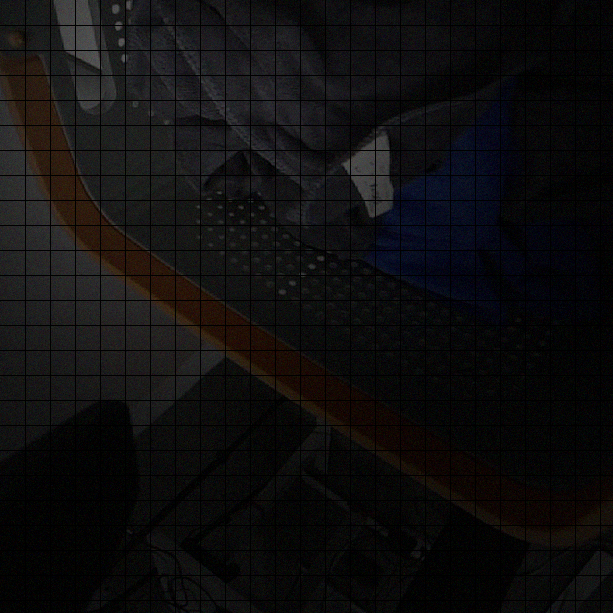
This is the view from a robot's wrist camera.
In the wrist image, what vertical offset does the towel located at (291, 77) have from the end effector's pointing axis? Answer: 5.4 cm up
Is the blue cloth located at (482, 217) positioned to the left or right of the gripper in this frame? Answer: right
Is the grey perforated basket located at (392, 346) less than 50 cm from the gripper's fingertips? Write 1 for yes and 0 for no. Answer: 1
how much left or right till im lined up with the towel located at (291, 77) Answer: 4.0 cm to the left
